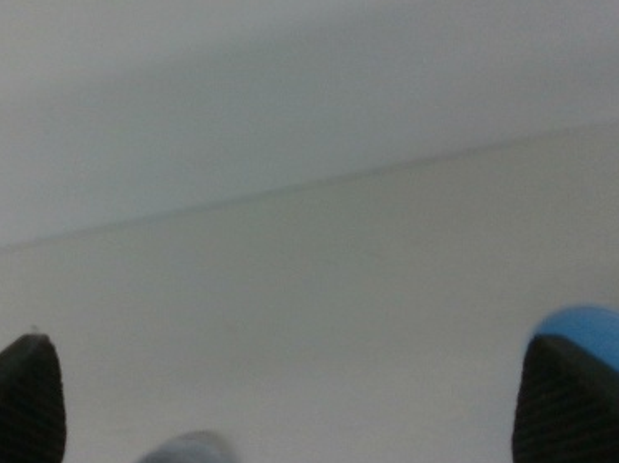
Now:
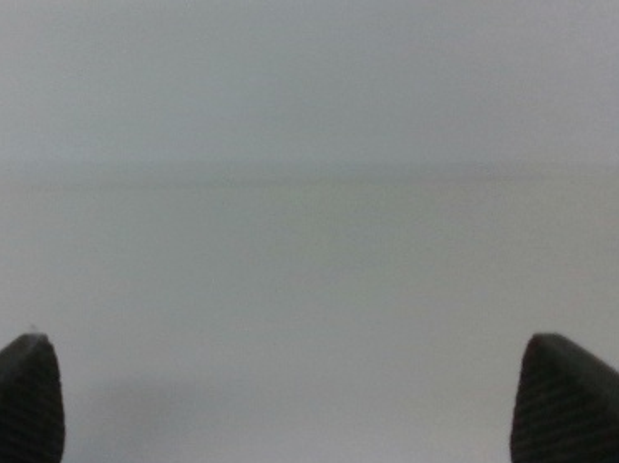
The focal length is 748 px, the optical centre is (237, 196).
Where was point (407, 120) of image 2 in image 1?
[436, 98]
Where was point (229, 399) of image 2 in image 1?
[326, 359]
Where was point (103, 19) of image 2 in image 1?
[165, 63]
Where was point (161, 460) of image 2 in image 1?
[275, 418]
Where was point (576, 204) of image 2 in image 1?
[610, 143]
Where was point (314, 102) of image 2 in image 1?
[352, 99]
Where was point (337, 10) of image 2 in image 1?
[350, 13]
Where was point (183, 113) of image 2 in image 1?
[245, 133]
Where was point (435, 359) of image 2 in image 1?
[503, 293]
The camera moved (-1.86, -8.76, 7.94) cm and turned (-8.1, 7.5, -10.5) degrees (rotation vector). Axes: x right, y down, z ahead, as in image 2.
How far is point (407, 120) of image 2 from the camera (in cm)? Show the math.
Match in image 1: (436, 98)
Lens distortion: small
Corrected for the turn = (436, 98) rotated by (8.1, -7.5, 10.5) degrees = (362, 22)
Disparity in y = 22 − 120 = -98 px
Pixels from centre = 22 − 196 = -174 px
Depth = (focal length × move down − pixels from centre × move ahead) ÷ disparity = (748 × (-8.76) − (-174) × 7.94) ÷ (-98) = (-6552.48 − (-1381.56)) ÷ (-98) = -5170.92 ÷ (-98) = 52.8 cm
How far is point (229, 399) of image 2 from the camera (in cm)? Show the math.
Match in image 1: (326, 359)
Lens distortion: small
Corrected for the turn = (326, 359) rotated by (8.1, -7.5, 10.5) degrees = (206, 255)
Disparity in y = 255 − 399 = -144 px
Pixels from centre = 255 − 196 = 59 px
Depth = (focal length × move down − pixels from centre × move ahead) ÷ disparity = (748 × (-8.76) − 59 × 7.94) ÷ (-144) = (-6552.48 − 468.46) ÷ (-144) = -7020.94 ÷ (-144) = 48.8 cm
